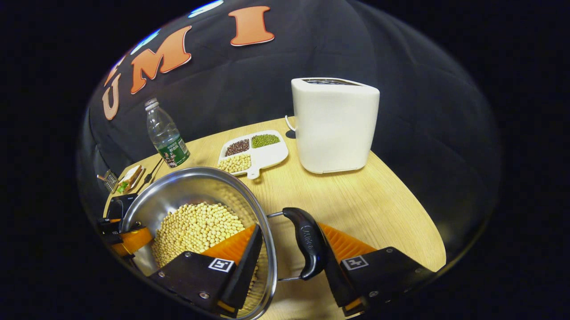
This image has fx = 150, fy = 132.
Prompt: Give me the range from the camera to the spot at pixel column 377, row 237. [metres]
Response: 0.121 metres.

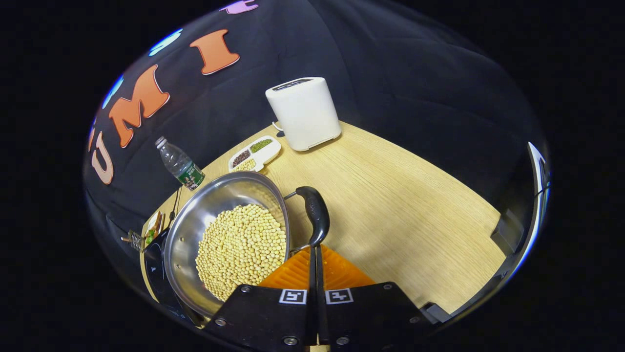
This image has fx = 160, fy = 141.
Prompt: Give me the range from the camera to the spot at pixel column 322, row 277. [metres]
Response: 0.085 metres.

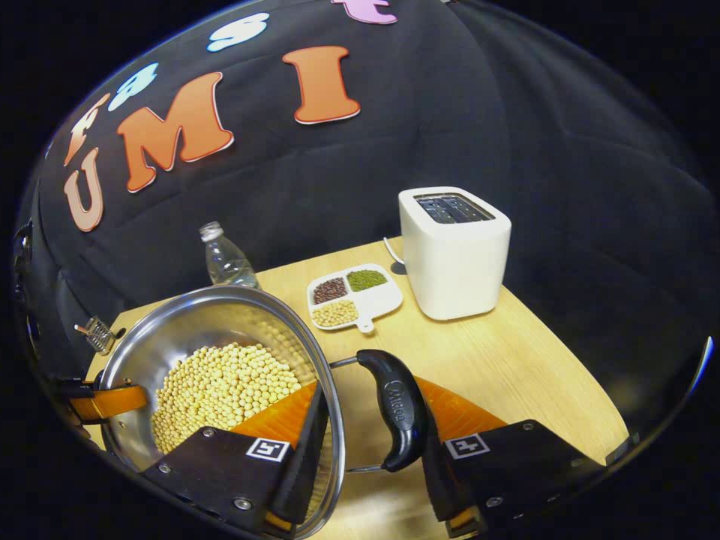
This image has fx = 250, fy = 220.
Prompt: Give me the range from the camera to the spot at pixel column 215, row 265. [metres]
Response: 0.260 metres.

